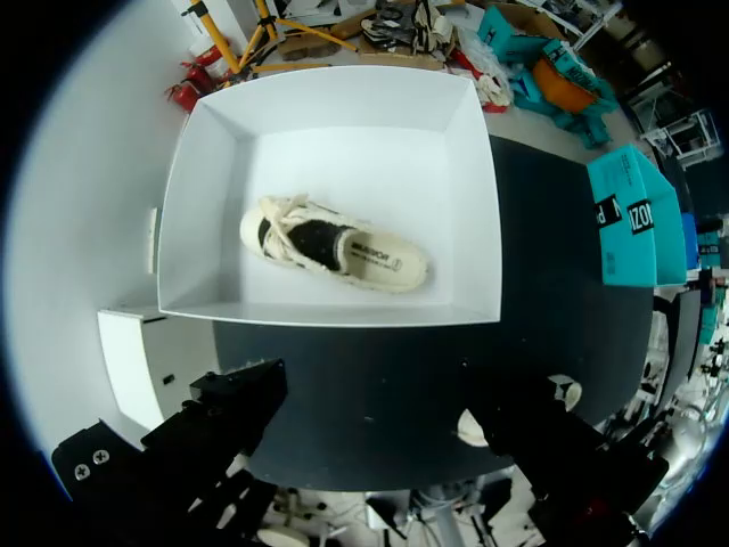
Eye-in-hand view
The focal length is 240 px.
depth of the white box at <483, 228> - 238mm
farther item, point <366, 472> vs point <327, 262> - point <366, 472>
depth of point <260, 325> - 340mm
